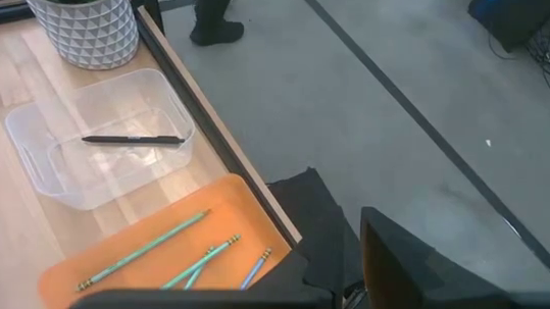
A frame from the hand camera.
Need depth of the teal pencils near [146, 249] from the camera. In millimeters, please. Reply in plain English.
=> Along the camera's viewing axis, the teal pencils near [146, 249] is 443 millimetres out.
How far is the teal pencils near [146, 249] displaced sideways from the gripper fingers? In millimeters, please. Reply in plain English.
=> The side offset from the fingertips to the teal pencils near [146, 249] works out to 236 millimetres to the left.
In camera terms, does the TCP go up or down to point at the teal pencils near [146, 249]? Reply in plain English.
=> For pointing at the teal pencils near [146, 249], the required shift in the wrist image is down.
